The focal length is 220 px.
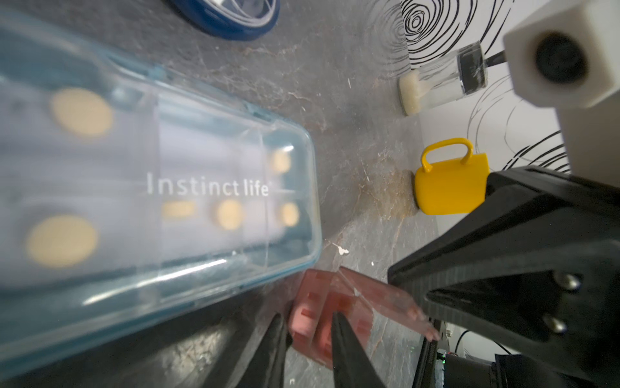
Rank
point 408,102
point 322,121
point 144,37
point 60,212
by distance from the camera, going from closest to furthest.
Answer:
point 60,212, point 144,37, point 322,121, point 408,102

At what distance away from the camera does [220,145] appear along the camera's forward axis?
0.083 m

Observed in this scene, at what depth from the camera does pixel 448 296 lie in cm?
10.8

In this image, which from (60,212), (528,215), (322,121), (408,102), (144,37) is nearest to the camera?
(60,212)

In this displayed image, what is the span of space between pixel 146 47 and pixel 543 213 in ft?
0.583

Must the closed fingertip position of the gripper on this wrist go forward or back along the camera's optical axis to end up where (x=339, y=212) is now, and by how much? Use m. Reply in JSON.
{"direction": "forward", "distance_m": 0.075}

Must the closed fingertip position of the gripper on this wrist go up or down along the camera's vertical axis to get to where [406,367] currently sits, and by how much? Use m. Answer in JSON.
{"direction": "down", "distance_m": 0.129}

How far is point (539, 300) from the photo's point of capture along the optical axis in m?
0.095

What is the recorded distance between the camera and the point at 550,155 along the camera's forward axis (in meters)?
0.411

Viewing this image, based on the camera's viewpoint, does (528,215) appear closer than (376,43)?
Yes

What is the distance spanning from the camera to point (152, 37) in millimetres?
80

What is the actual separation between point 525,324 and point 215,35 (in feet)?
0.604

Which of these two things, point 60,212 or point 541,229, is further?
point 541,229

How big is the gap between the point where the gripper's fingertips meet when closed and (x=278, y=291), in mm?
24

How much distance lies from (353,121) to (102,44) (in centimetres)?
17.9

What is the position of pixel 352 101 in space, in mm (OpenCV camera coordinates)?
(45, -89, 215)

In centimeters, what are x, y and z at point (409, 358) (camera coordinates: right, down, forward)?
(11.9, 17.7, 25.3)

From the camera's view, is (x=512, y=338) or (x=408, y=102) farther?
(x=408, y=102)

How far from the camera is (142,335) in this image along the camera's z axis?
2.66 inches

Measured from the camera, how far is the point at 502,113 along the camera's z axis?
0.437 meters

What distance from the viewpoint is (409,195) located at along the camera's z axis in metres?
0.340

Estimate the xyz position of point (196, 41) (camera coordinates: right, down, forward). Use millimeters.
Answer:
(-48, -63, 93)

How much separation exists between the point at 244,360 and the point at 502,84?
0.597 meters

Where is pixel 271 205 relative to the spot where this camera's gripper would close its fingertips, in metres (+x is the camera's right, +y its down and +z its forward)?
(-0.017, -0.047, 0.009)

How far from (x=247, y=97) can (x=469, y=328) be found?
0.152 m

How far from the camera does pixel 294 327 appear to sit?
105 mm

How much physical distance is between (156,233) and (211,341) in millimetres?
46
